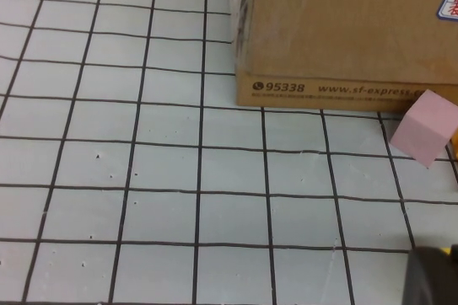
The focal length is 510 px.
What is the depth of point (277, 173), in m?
0.370
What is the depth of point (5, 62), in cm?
41.0
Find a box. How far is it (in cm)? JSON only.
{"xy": [361, 28], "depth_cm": 33.9}
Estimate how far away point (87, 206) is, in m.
0.337
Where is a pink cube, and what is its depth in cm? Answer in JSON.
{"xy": [432, 120], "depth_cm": 37.0}
